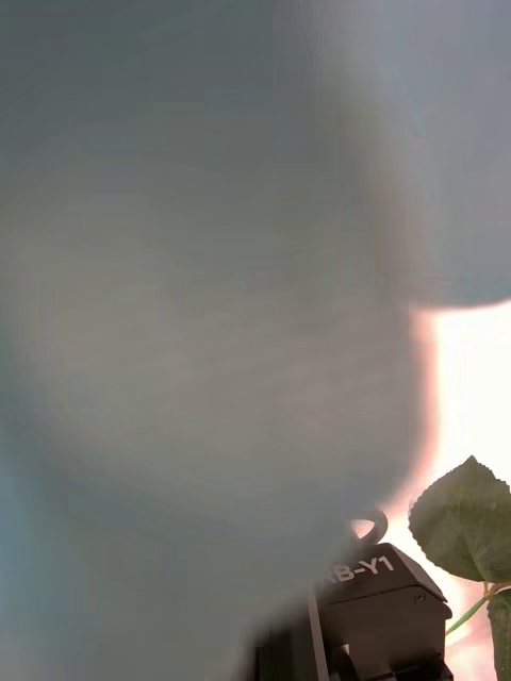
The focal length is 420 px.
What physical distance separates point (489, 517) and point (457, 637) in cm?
13.3

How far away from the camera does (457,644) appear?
1.131 ft

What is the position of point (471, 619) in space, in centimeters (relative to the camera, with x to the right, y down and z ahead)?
(18.5, 23.3, 34.7)

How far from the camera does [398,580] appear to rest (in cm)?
14.7

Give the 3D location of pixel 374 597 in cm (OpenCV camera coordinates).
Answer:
(4.3, 8.9, 14.4)

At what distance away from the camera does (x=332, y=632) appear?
14.3 cm

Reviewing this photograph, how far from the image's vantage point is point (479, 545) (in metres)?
0.30

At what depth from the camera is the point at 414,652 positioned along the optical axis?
15.2cm

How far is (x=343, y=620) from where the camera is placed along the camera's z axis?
5.64 inches

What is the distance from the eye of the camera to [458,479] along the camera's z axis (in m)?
0.33

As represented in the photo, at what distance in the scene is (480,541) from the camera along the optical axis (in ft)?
0.99

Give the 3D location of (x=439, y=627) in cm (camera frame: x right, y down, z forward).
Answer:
(6.9, 10.4, 15.0)

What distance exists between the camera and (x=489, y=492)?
0.995ft
